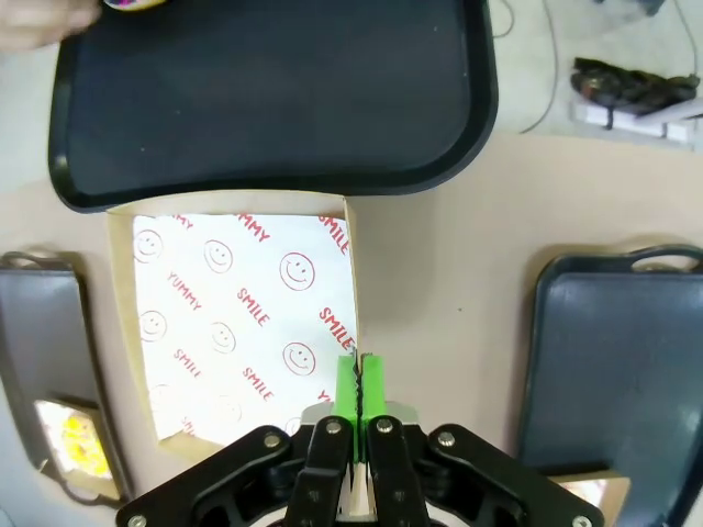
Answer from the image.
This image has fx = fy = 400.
Query: I'd like the distance from the camera to the spot at pixel x=288, y=68. Round it.
Result: 0.33 m from the camera.
Query: Depth to the spot at pixel x=681, y=166, please. Round it.
Result: The spot at pixel x=681, y=166 sits about 0.28 m away.
Query: Okay, the spot at pixel x=653, y=265 versus the spot at pixel x=130, y=444: which one's closer to the camera?
Result: Going with the spot at pixel x=653, y=265.
Query: How far from the camera would you say the spot at pixel x=176, y=71 is? Round it.
Result: I'd estimate 0.35 m.
Query: So how far away from us is the spot at pixel x=296, y=142 in this picture? Round it.
Result: Roughly 0.34 m from the viewpoint.
Query: Say whether the spot at pixel x=667, y=326 is located less than 0.7 m from the camera that shot this. Write 1 for yes and 0 for no.
Result: 1
